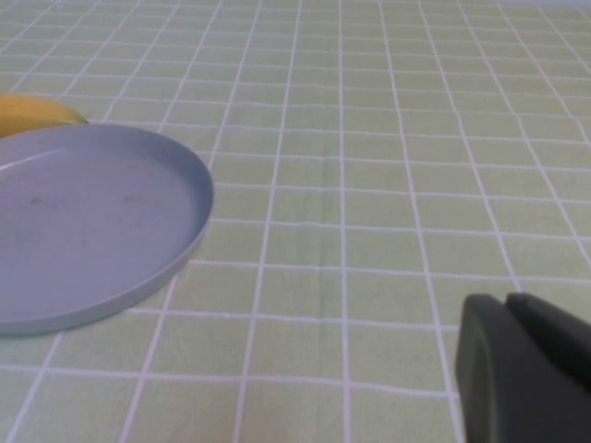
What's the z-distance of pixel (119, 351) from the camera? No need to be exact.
30 centimeters
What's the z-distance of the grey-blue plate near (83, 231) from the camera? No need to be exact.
36 centimeters
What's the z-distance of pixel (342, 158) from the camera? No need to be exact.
45 centimeters
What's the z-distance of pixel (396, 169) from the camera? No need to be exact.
44 centimeters
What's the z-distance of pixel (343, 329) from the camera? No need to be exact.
31 centimeters
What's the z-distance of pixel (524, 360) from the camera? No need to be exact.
9 centimeters
